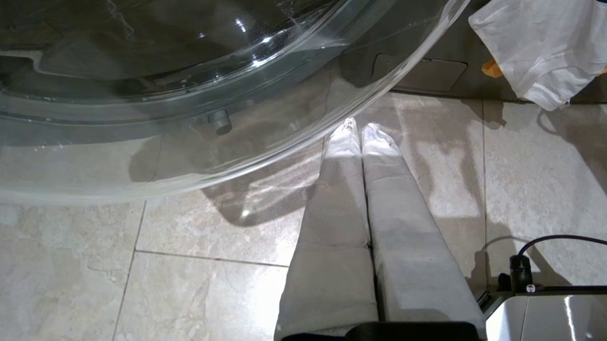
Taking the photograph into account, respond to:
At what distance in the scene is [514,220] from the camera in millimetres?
728

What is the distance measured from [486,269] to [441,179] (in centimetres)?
19.4

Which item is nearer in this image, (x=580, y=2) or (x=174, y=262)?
(x=580, y=2)

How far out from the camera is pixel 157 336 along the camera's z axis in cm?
69.0

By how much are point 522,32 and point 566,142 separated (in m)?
0.384

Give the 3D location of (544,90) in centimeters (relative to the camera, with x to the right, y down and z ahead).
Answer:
(39.1, -12.9, 58.0)

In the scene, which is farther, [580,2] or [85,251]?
[85,251]

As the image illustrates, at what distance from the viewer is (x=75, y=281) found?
724mm

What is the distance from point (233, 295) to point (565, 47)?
2.254 feet

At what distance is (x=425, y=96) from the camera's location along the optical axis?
0.810 meters

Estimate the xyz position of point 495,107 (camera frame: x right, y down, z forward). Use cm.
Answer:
(42.2, -13.9, 79.8)

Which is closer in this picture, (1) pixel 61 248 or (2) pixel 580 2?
(2) pixel 580 2

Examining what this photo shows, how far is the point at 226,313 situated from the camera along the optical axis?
27.49 inches

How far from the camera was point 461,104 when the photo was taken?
80.3 cm

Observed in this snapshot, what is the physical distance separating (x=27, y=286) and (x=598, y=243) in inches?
43.45

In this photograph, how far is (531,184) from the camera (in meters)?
0.747

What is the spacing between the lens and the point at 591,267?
696 mm

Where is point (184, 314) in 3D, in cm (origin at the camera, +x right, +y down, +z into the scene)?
(-21.9, 26.5, 70.0)

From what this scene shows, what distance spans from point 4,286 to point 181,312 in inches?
13.27

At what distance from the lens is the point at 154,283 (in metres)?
0.718

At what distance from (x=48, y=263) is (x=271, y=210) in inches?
17.02
